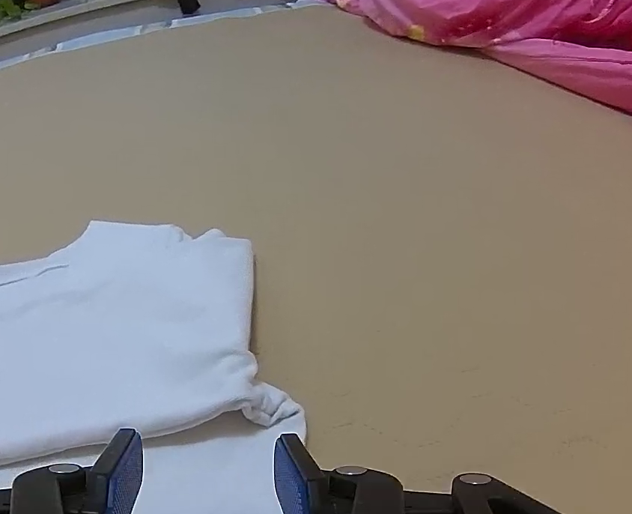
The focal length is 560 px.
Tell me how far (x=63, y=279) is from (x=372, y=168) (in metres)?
0.311

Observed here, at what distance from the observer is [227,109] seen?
723 millimetres

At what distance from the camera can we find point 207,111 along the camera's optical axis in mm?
723

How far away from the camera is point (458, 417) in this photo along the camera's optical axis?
0.969ft

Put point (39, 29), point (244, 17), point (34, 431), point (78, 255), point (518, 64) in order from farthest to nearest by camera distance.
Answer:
point (39, 29)
point (244, 17)
point (518, 64)
point (78, 255)
point (34, 431)

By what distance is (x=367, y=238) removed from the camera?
0.447 meters

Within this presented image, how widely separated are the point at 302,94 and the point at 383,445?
572mm

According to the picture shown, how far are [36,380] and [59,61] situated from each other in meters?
1.064

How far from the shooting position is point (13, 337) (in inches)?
13.08

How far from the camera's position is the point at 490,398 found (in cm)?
30.5

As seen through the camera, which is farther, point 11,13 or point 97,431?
point 11,13

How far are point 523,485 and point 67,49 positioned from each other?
4.502ft

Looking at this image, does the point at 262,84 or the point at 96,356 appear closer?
the point at 96,356

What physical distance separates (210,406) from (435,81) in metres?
0.656

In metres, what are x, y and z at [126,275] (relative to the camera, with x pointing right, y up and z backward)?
(-0.134, -0.012, -0.385)

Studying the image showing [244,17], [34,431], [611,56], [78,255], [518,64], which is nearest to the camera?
[34,431]

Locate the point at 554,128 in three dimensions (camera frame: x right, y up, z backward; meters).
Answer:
(0.299, 0.161, -0.642)

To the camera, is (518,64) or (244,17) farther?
(244,17)

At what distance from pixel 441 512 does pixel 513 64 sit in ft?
2.922

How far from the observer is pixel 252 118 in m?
0.688

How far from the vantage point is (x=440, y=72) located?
2.725 ft

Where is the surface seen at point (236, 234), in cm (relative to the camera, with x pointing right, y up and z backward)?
(-6.5, 1.8, -45.9)

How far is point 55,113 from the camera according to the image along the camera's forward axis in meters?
0.802
